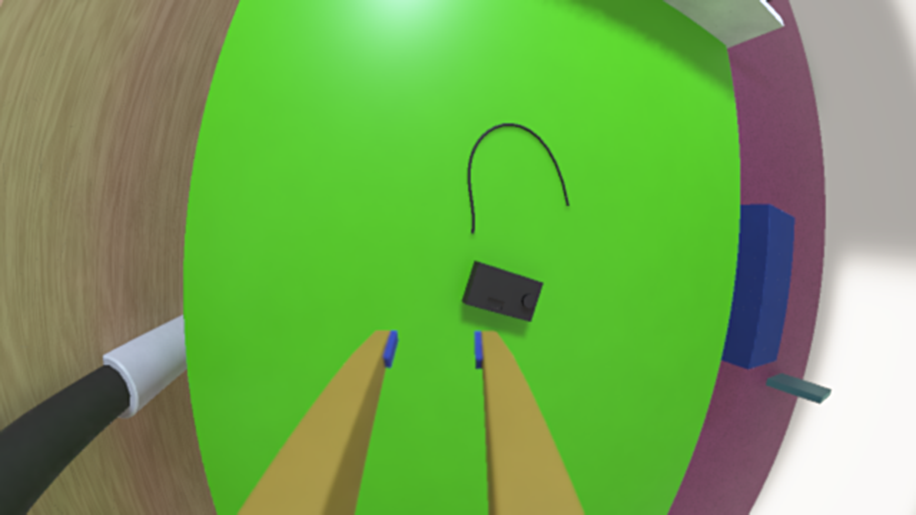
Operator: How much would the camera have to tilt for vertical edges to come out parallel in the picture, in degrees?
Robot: Around 74°.
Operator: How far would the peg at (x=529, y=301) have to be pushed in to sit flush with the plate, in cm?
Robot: Around 0.7 cm.
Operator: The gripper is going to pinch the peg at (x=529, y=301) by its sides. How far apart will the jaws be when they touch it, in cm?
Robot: Around 1.6 cm.
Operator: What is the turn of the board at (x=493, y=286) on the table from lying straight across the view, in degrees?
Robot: Around 18°.
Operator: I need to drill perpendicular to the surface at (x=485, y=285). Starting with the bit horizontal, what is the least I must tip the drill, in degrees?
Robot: Around 90°.
